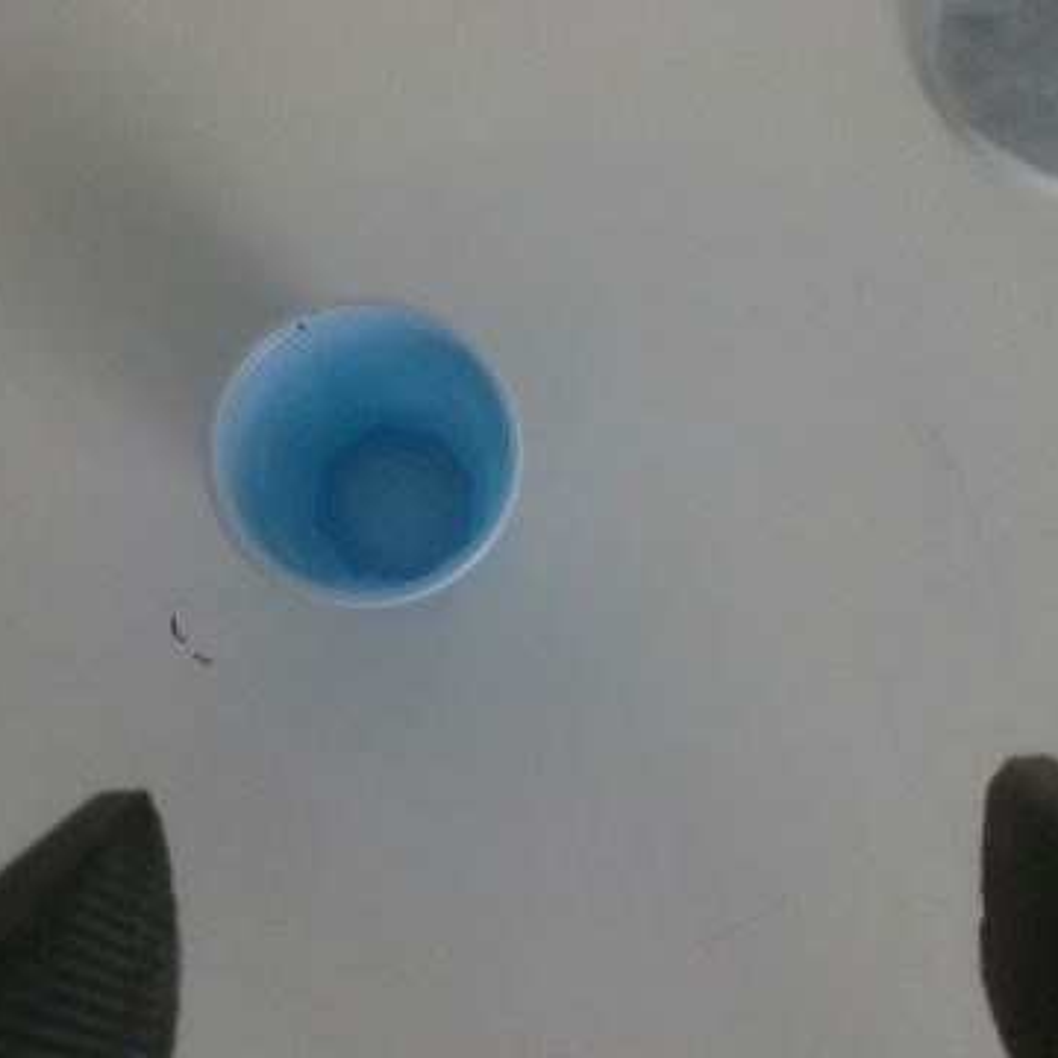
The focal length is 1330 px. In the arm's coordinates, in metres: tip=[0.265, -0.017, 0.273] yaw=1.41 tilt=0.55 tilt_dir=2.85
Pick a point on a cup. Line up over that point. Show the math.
Cup: pixel (360, 430)
Spot straight below the gripper: (504, 805)
Error right in the image ≈ -0.039 m
Error up in the image ≈ 0.107 m
Image right, in the arm's axes = (cos(yaw), sin(yaw)) = (cos(1.41), sin(1.41)) = (0.160, 0.987)
Image up, in the arm's axes = (-sin(yaw), cos(yaw)) = (-0.987, 0.160)
Move = error right × image right + error up × image up = -0.039 × (0.160, 0.987) + 0.107 × (-0.987, 0.160) = (-0.112, -0.021) m
New position = tip + move = (0.265, -0.017) + (-0.112, -0.021) = (0.153, -0.038) m
Distance to move = √((-0.112)² + (-0.021)²) = 0.114 m
Lined up already (within 0.02 m)? 0.114 ≥ 0.02, so no
